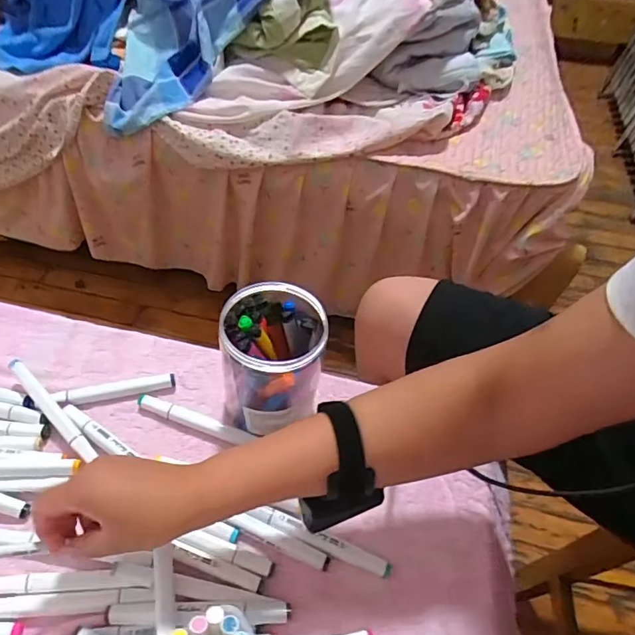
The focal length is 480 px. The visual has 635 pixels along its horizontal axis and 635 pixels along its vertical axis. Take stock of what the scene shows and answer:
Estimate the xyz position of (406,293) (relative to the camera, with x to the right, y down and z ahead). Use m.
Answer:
(0.103, -0.026, 0.585)

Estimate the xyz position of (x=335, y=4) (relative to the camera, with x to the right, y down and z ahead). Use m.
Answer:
(0.031, -0.616, 1.019)

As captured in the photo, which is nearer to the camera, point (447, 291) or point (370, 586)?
point (370, 586)

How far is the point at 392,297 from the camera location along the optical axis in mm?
592

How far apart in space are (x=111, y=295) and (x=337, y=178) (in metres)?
0.670

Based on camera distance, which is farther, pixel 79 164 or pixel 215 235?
pixel 215 235

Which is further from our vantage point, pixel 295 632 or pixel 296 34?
pixel 296 34

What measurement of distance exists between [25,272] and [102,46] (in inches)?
23.12

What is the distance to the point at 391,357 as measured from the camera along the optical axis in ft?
1.907

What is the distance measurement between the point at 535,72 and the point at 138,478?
50.22 inches

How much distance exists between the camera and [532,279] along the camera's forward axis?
3.336ft

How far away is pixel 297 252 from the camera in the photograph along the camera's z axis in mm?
1068

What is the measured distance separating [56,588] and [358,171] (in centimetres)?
81.3

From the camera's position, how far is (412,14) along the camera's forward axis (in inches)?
37.80

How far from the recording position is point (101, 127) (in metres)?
0.938

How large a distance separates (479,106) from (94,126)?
775mm

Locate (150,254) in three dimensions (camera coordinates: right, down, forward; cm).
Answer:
(-40.4, -15.0, 114.2)

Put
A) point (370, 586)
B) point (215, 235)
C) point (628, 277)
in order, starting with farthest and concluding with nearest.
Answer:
1. point (215, 235)
2. point (370, 586)
3. point (628, 277)

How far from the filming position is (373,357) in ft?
1.959

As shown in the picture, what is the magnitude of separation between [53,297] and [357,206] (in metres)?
0.799

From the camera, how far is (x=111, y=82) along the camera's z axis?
3.092 feet

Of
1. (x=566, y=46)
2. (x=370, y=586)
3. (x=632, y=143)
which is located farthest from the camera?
(x=566, y=46)

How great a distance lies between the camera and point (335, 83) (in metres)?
0.971
